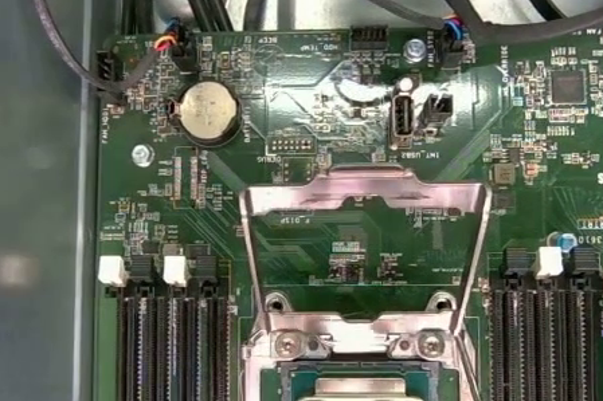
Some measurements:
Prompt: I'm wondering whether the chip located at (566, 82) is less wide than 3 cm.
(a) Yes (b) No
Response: a

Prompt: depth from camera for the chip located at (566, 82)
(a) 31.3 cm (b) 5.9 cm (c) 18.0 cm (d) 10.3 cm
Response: c

